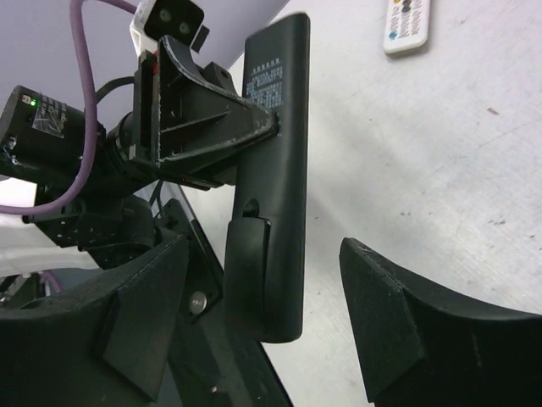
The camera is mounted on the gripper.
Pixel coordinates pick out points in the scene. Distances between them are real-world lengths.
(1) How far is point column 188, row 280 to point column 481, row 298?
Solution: 350 mm.
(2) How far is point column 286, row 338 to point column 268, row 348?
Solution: 234 mm.
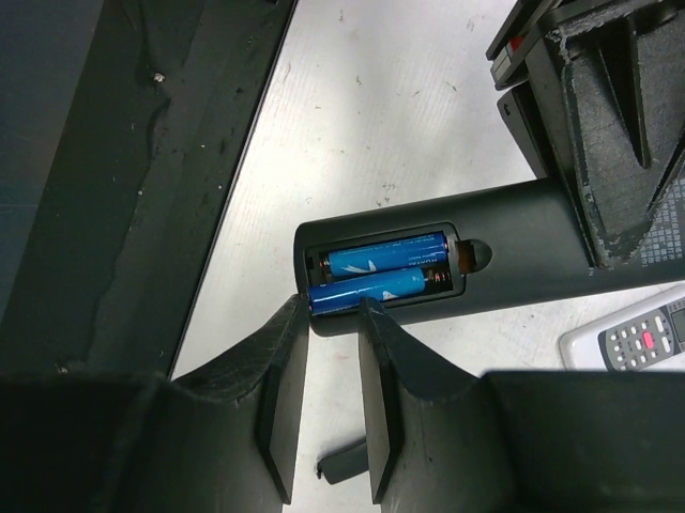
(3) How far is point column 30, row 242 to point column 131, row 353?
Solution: 117 mm.
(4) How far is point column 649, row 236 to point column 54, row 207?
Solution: 380 mm.
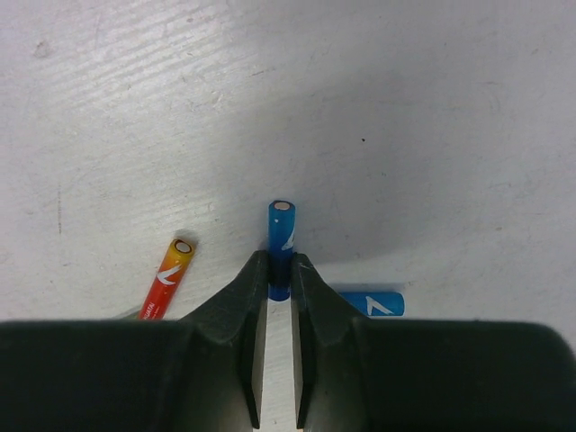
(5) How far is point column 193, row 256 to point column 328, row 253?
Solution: 57 mm.
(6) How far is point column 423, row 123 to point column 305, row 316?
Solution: 85 mm.
